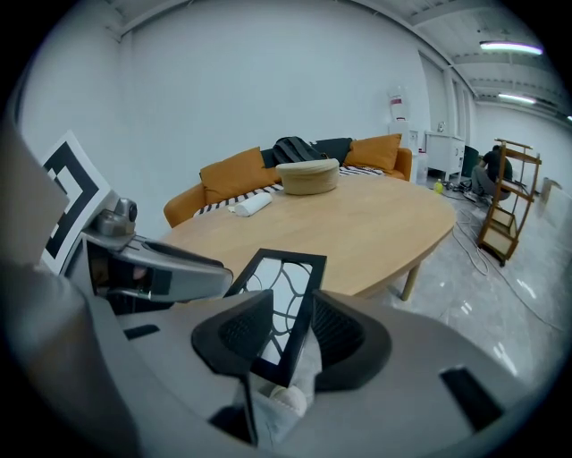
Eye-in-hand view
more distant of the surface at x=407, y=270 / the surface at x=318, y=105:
The surface at x=318, y=105
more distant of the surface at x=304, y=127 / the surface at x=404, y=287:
The surface at x=304, y=127
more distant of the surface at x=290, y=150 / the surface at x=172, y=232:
The surface at x=290, y=150
